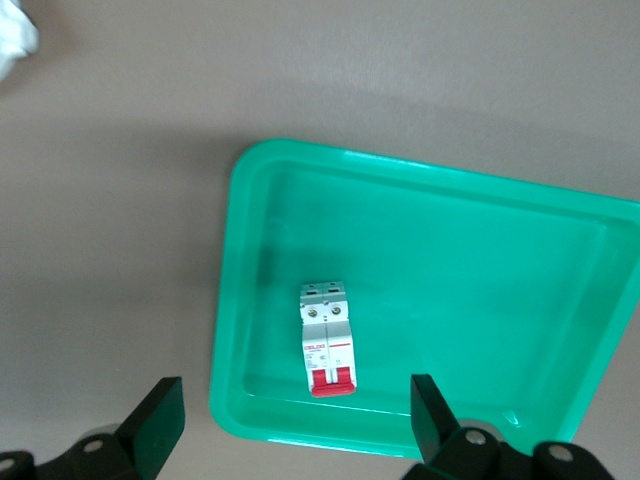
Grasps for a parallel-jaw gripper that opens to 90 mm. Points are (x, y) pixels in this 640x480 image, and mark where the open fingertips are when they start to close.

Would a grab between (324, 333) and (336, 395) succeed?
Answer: No

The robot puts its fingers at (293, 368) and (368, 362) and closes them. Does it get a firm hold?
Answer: Yes

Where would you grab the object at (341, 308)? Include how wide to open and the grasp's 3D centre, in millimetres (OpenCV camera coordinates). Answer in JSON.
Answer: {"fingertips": [[291, 341], [364, 333]], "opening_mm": 57, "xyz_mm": [4, 75, 302]}

